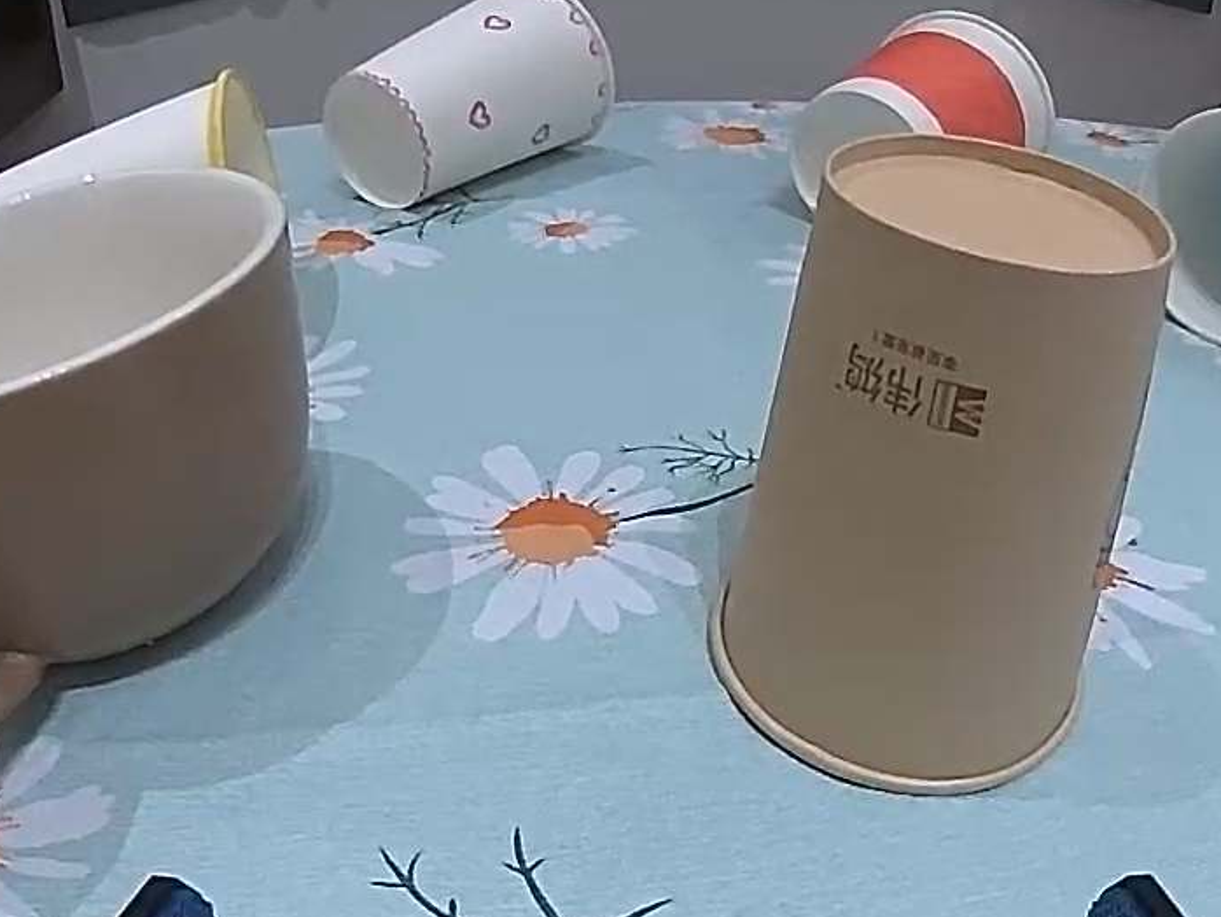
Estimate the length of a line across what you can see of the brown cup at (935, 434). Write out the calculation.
Actual span ≈ 5.4 cm
Edge pixels: (769, 402), (1130, 472)
Span in the image = √((1130 - 769)² + (472 - 402)²) = 368 px
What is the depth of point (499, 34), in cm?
34.7
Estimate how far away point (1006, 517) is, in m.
0.14
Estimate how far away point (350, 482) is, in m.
0.23
